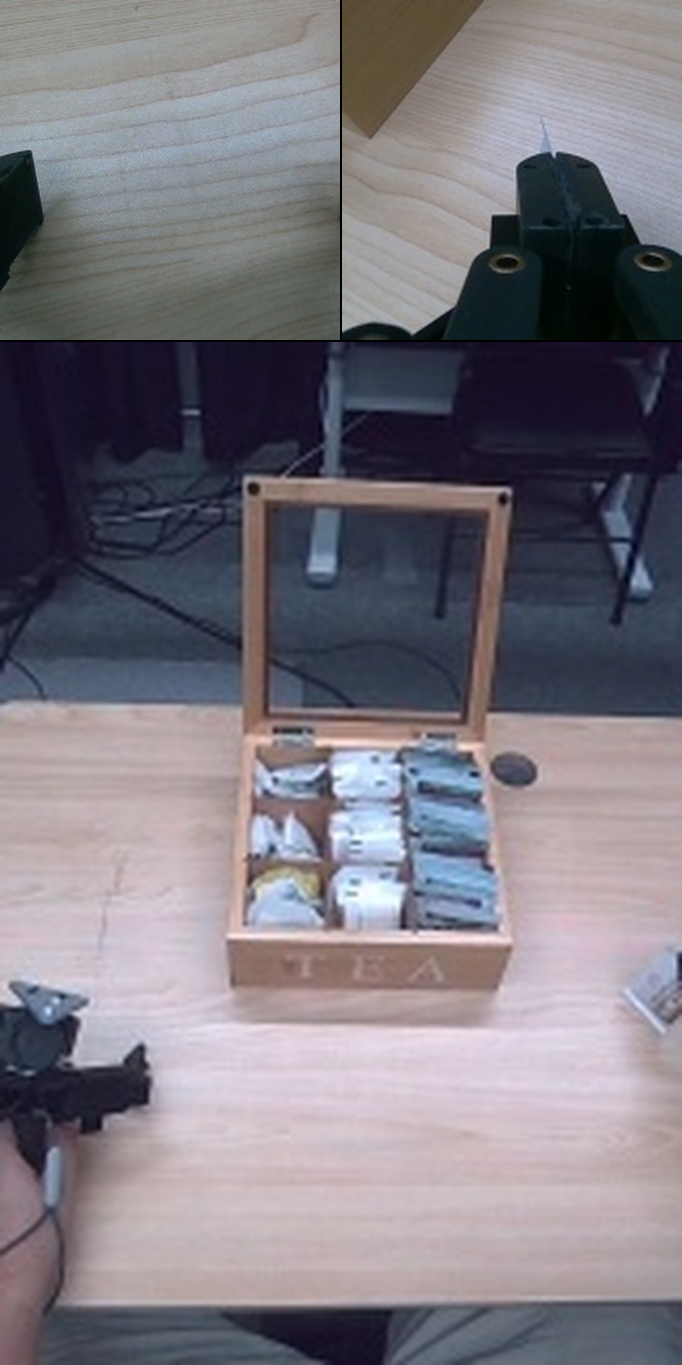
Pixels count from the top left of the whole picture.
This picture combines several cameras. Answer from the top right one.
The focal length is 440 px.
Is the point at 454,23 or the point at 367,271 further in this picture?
the point at 454,23

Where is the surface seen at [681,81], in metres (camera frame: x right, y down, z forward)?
(0.075, -0.039, 0.193)

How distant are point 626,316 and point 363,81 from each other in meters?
0.181

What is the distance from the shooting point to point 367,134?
228mm

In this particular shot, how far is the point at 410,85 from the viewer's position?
0.240 m

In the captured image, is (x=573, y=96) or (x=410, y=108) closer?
(x=573, y=96)

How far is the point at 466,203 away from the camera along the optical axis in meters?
0.194

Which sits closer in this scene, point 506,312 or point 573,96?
point 506,312

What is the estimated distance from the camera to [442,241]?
18.7cm

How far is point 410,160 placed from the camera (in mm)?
215

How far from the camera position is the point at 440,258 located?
0.603 ft

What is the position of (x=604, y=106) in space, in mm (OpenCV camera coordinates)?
(42, -29, 198)

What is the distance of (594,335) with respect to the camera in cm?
8.4

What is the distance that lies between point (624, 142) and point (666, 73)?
0.134 ft

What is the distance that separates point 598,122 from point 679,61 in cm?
4.8

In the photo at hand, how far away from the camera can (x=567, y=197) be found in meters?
0.092

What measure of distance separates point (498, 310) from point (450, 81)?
190 mm
